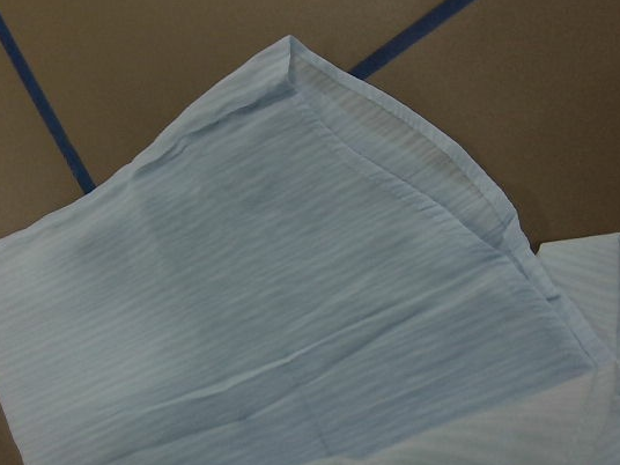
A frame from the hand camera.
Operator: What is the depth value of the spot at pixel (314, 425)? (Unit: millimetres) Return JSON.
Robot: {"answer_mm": 309}
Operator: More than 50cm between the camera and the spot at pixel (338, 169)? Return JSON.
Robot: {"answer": false}
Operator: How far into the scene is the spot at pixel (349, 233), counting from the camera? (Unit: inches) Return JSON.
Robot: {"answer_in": 12.0}
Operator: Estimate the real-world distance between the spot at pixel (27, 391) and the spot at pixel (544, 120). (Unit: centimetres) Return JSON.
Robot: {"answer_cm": 36.5}
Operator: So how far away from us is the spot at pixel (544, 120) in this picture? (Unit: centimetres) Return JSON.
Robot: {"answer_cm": 28.0}
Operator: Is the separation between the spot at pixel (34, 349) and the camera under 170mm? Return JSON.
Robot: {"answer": false}
